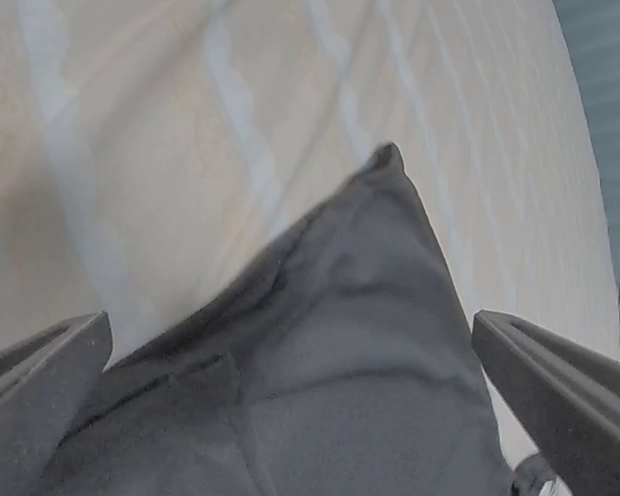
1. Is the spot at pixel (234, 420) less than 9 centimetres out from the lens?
Nope.
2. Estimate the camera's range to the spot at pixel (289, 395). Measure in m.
0.174 metres.
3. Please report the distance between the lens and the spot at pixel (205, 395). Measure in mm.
145 millimetres.
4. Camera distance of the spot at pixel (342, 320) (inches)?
7.7 inches.
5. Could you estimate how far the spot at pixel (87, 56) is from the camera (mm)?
112 millimetres.
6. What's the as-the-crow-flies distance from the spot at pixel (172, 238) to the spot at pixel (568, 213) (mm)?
696 millimetres.
